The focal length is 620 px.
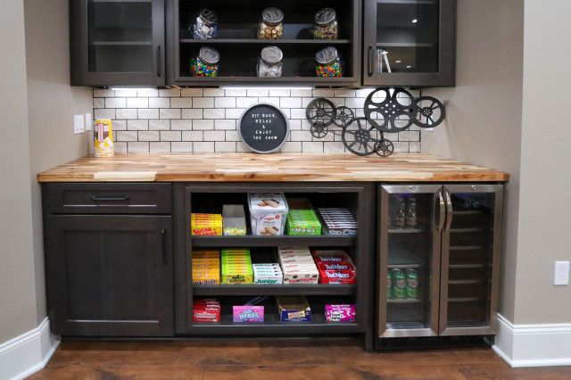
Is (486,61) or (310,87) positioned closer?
(486,61)

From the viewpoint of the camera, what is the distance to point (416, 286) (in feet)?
9.96

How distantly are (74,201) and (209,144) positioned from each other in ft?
3.76

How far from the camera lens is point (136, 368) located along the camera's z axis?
2.82 m

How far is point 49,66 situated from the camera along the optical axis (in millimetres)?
3020

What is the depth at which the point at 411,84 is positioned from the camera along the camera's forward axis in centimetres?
350

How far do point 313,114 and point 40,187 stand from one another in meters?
1.73

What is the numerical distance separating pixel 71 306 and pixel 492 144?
2.18m

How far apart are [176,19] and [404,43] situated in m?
1.28

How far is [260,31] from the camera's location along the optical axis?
3500mm

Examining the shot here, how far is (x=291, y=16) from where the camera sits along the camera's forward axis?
372 centimetres

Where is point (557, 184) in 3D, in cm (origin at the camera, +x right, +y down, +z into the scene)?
(124, -3, 281)

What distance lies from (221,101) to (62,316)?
5.26 feet

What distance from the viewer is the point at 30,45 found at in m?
2.73

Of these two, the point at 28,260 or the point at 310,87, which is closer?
the point at 28,260

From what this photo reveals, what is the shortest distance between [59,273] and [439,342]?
1.88 meters

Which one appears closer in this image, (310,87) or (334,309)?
(334,309)

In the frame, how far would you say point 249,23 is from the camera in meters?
3.71

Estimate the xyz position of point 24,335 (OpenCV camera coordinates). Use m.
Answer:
(-1.16, 0.65, 2.74)

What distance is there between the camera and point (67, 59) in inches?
132

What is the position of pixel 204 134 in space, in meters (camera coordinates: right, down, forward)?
(-0.51, -0.35, 3.86)
